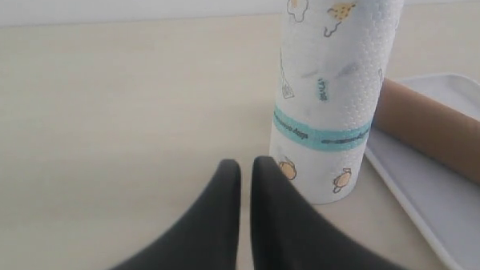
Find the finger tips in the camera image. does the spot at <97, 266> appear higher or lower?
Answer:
lower
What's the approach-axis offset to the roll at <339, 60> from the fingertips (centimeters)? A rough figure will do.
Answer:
about 16 cm
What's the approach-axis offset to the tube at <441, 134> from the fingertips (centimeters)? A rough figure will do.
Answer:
about 22 cm
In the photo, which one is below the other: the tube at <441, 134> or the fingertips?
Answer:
the fingertips
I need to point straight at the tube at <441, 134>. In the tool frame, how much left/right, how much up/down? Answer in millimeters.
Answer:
175 mm right, 84 mm down
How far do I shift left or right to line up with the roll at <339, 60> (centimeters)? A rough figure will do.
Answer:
6 cm right
